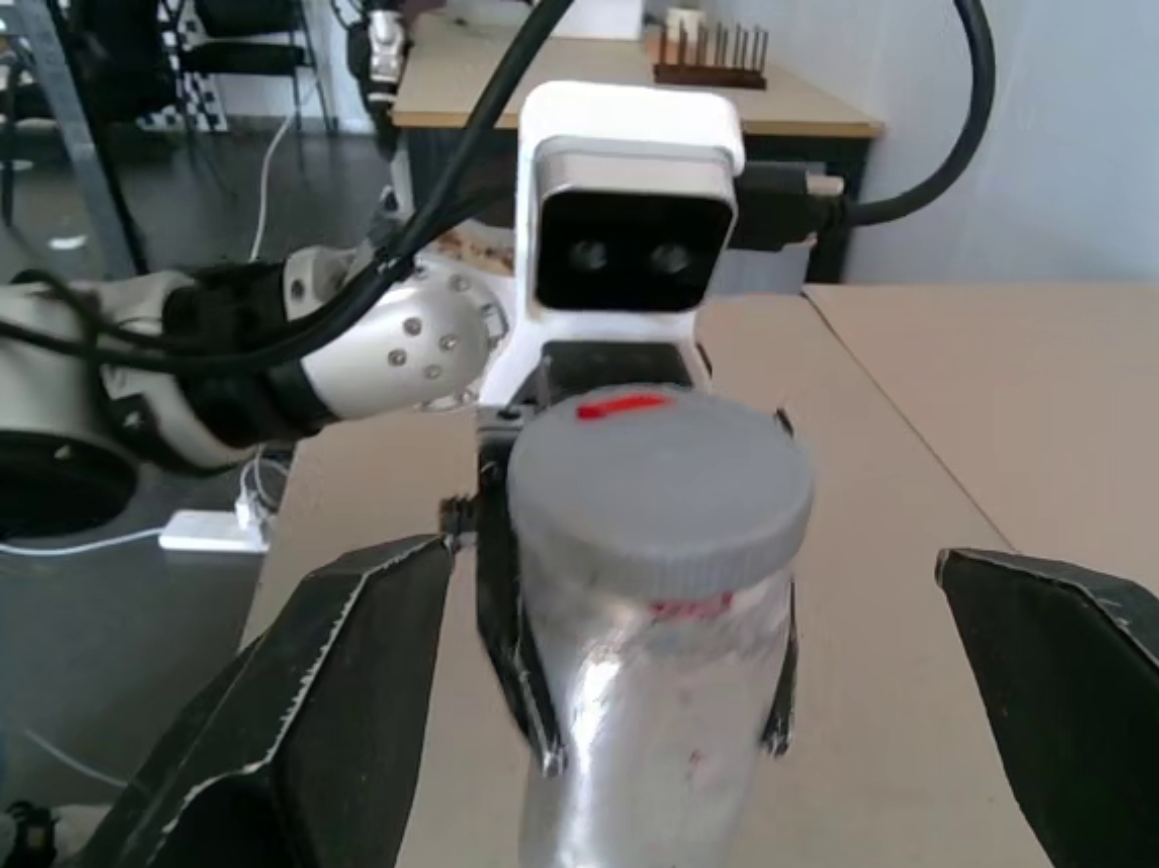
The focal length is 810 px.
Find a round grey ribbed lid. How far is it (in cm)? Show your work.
Pixel: (650, 490)
Edge pixels: (508, 492), (812, 492)
Size in pixels = 812 - 508 = 304 px
True size ≈ 4.5 cm
Depth = focal length * true size / size in pixels = 810 * 4.5 / 304 = 12.0 cm
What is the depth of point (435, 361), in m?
0.255
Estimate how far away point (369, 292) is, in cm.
19.2
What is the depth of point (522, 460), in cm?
12.7
